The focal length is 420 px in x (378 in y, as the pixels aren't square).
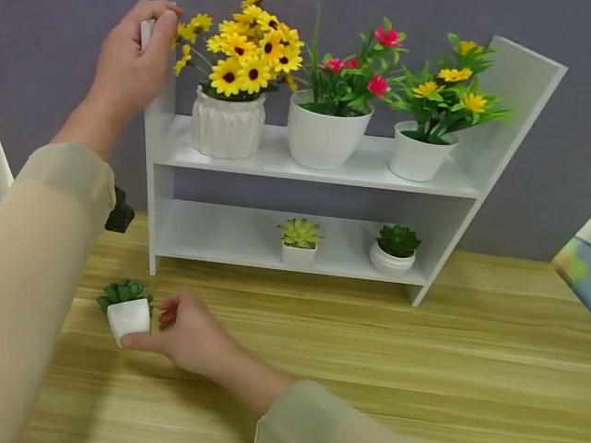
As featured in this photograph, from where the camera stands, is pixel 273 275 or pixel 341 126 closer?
pixel 341 126

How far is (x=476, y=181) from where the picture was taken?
22.21 inches

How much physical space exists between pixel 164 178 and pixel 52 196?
39.1cm

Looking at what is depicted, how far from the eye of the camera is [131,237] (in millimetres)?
680

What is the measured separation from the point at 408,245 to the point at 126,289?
0.392m

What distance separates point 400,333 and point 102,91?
1.695ft

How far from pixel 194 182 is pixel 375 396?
1.409 ft

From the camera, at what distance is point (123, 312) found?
501 millimetres

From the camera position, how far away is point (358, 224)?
73.6 centimetres

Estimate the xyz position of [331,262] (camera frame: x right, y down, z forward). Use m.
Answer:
(0.051, 0.067, 0.641)

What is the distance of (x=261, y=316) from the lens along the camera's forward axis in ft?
1.954

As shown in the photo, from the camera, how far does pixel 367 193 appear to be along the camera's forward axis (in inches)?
29.00

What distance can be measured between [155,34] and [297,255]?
1.188ft

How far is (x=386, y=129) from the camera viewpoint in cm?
54.2

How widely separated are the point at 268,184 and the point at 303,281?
184mm

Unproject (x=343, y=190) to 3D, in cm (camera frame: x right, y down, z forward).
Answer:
(7.8, -5.8, 72.7)

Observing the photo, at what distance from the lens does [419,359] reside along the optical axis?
58.4 centimetres

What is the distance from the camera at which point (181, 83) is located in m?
0.590

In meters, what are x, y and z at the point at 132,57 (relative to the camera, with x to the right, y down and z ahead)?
(-0.156, -0.177, 0.382)
